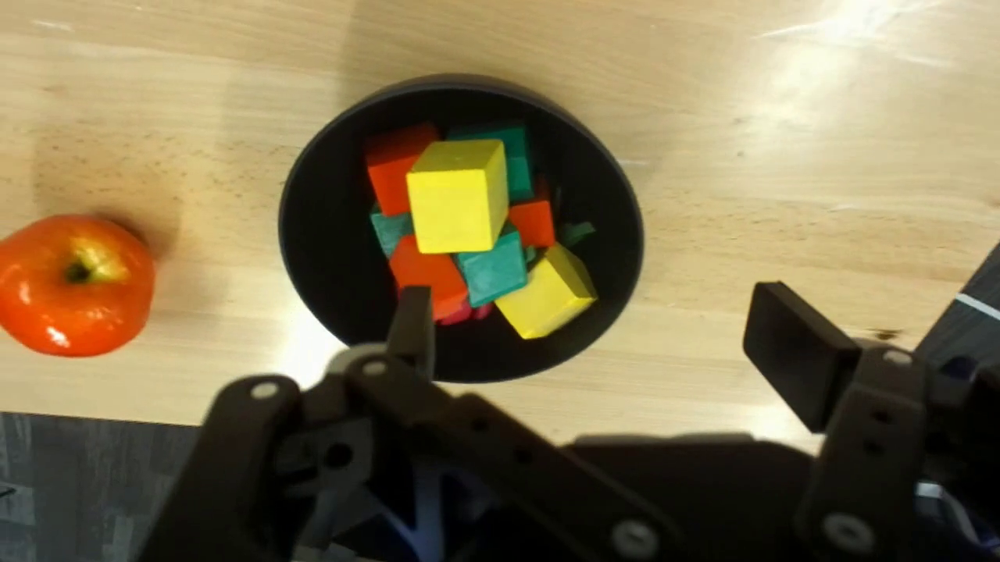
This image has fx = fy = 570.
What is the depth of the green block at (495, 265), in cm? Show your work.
Physical size ≈ 3.0 cm
Edges: (465, 280), (523, 252)
Size in the image = √((523 - 465)² + (280 - 252)²) = 64 px
Distance from the camera = focal length × physical size / size in the image = 570 × 3.0 / 64 = 26.7 cm
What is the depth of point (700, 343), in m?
0.39
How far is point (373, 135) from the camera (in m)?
0.28
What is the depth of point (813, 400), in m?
0.13
